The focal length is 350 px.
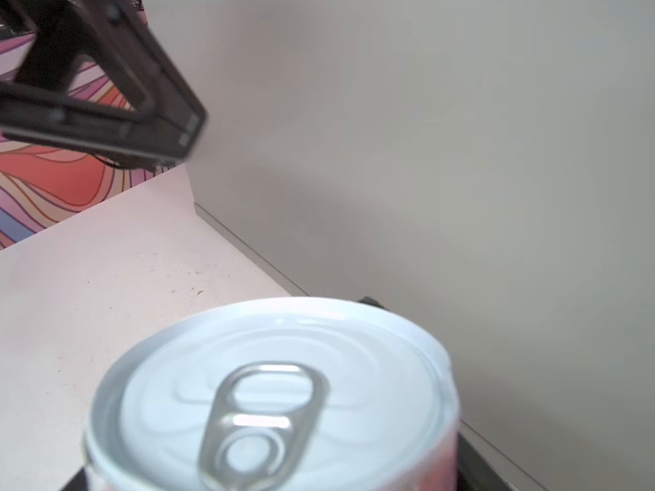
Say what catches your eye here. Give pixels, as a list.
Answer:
- pink-labelled can (272,419)

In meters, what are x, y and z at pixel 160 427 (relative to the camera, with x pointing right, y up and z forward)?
(-0.032, -0.033, 0.065)

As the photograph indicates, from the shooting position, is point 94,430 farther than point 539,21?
No

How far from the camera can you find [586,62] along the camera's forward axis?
5.61 inches

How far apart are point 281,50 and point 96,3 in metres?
0.196

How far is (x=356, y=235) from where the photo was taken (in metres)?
0.288

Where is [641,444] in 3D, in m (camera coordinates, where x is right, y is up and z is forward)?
(0.157, -0.094, 0.203)

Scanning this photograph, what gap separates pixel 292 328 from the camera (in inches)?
3.76

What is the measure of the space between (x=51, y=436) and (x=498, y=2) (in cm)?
43.4

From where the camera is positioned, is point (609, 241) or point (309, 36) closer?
point (609, 241)

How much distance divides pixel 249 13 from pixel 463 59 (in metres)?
0.170

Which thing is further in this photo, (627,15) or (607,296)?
(607,296)

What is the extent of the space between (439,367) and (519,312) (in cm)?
15.9

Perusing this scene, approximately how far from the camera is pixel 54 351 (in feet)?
1.166

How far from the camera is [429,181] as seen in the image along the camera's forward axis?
0.705ft

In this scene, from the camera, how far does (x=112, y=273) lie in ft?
1.449

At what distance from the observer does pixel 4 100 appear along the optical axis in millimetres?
66

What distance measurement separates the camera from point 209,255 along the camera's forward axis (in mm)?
469
